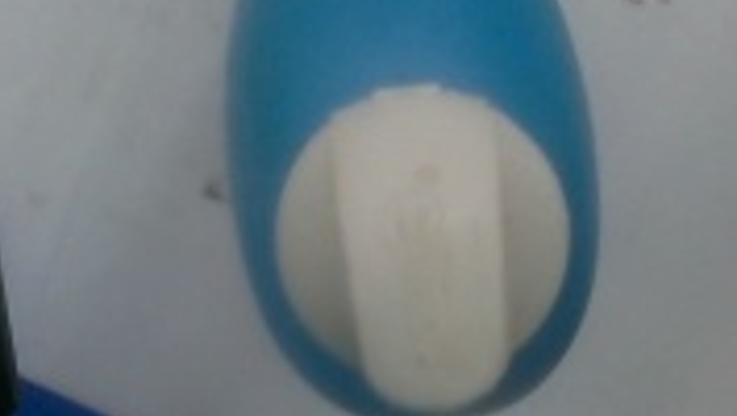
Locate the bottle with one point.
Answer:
(410,18)

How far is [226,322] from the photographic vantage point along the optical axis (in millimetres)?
297

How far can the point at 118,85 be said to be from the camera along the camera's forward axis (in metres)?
0.286

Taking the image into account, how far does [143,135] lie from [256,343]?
0.077 meters

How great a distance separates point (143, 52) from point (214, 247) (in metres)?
0.066

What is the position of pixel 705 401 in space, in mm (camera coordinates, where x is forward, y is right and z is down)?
(297, 111, 64)

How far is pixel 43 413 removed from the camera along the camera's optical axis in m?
0.284

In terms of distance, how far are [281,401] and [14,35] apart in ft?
0.479

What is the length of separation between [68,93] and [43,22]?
2.3 centimetres

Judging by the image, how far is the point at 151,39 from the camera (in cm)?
28.3

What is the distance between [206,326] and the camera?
0.297 metres

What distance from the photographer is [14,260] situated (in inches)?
11.63

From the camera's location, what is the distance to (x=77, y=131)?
28.8cm

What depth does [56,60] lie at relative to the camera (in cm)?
28.5

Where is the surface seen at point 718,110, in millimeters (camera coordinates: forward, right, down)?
(283, 109, -31)
